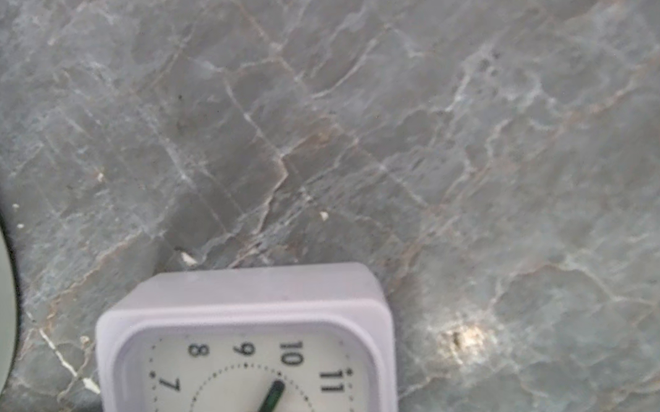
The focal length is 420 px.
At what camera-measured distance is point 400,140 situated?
0.336 ft

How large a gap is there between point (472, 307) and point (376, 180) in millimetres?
37

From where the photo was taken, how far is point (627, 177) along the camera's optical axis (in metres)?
0.105

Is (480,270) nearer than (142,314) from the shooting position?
No

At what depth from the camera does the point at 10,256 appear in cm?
10.1

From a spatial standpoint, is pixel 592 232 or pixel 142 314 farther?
pixel 592 232

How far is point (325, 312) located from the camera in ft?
0.261

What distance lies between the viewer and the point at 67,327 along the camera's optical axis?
10.4cm

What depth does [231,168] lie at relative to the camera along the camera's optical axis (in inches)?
4.01

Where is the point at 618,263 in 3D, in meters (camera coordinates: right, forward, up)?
(0.063, 0.108, -0.012)

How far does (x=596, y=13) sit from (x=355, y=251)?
69 mm

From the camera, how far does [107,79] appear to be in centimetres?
9.7

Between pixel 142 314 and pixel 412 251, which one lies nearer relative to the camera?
pixel 142 314

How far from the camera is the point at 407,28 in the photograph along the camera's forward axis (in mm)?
99

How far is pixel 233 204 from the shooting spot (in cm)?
10.3

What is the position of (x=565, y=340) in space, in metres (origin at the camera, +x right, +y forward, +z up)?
(0.054, 0.110, -0.030)

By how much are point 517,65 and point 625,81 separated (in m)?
0.022

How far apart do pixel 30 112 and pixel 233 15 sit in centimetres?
5.8

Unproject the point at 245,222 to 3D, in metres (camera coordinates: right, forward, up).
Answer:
(-0.022, 0.104, -0.004)

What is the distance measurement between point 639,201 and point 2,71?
0.509ft

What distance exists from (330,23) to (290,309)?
2.42 inches
